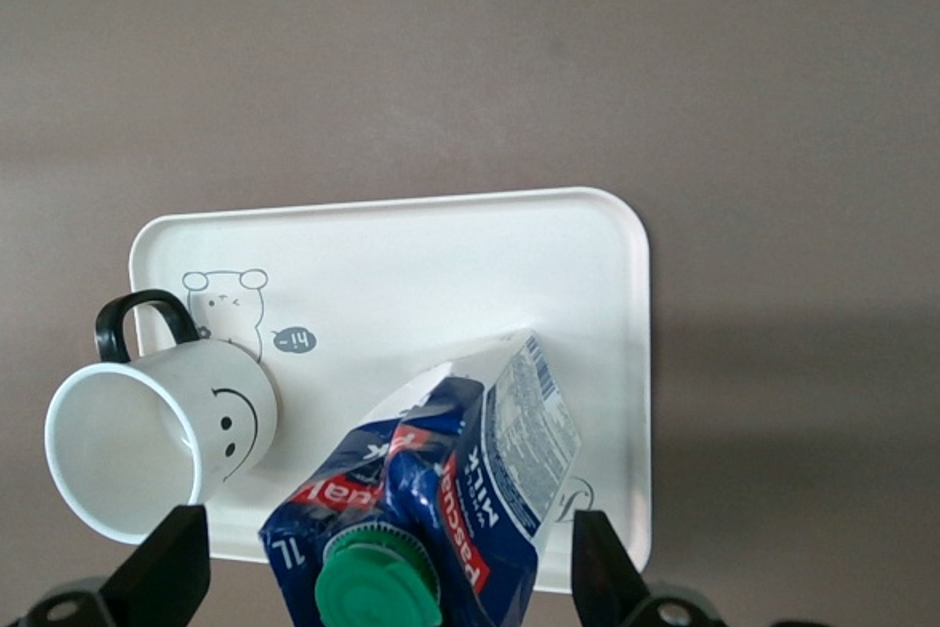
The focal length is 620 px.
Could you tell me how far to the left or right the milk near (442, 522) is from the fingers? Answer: Maybe 1.2 centimeters right.
